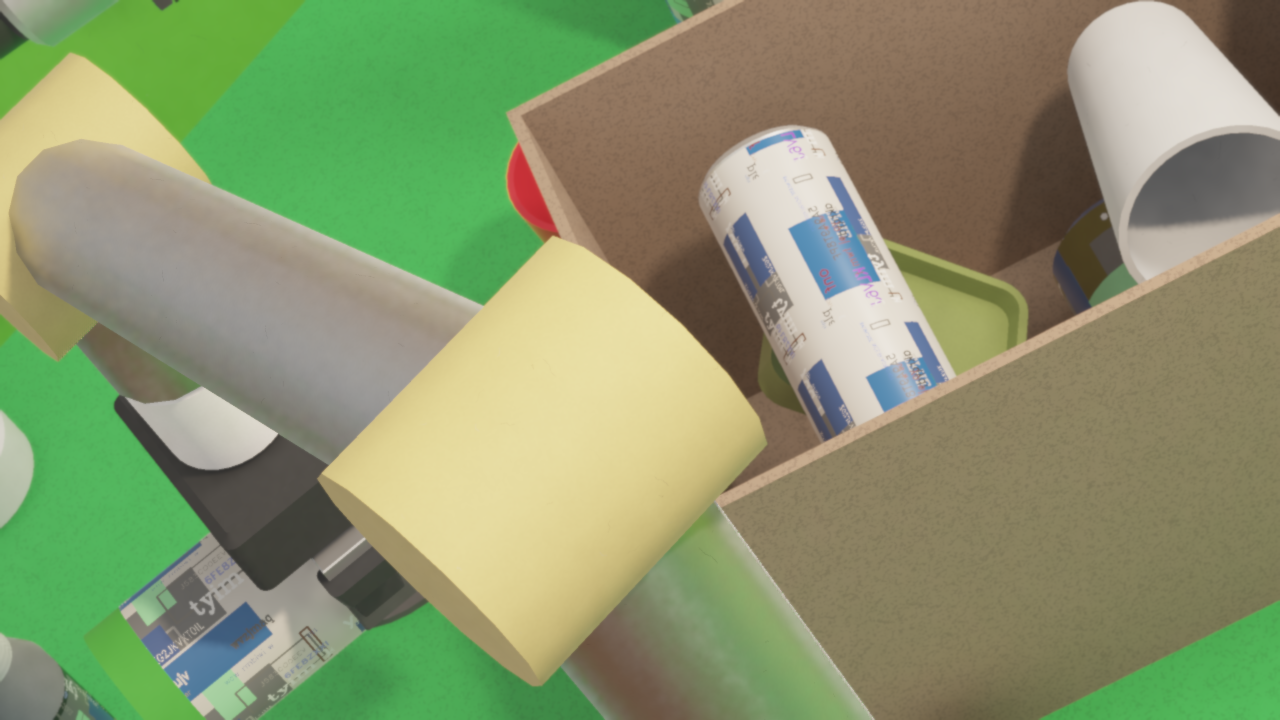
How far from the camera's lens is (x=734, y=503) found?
986mm

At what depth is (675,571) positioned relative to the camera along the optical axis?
0.590 meters

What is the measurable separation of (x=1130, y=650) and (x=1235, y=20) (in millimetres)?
256

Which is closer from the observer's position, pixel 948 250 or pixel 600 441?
pixel 600 441

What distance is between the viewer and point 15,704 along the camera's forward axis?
121.1 centimetres

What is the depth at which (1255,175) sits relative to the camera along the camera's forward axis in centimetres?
109.7

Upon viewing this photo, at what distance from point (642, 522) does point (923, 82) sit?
62.1cm

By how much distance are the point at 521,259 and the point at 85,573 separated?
23.8 centimetres

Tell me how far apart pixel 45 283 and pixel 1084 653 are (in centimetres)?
46.9

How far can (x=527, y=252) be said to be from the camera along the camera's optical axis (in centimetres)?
136.2

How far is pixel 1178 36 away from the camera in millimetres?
1098

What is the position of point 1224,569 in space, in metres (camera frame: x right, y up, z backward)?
(0.215, -0.077, -1.118)

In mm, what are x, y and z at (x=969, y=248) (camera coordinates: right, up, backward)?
(136, 46, -1250)

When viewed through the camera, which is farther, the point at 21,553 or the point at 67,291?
the point at 21,553

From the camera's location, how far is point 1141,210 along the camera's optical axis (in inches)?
43.49

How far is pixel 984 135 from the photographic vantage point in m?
1.200

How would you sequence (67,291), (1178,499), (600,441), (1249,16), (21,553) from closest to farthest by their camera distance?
(600,441), (67,291), (1178,499), (1249,16), (21,553)

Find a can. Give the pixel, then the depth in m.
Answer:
[820,279], 1.066 m
